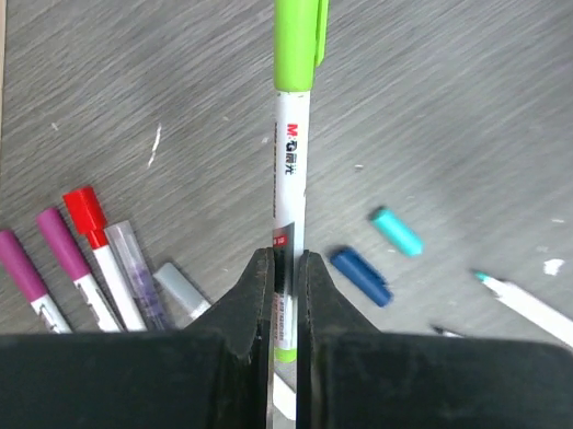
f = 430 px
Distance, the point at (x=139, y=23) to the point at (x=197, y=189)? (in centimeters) 9
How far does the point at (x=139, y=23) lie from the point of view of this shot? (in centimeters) 23
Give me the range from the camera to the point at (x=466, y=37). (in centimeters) 23
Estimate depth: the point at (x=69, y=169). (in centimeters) 24
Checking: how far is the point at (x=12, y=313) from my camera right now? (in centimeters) 25
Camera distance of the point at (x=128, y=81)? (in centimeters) 23
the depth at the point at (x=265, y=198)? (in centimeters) 24
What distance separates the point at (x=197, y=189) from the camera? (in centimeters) 24
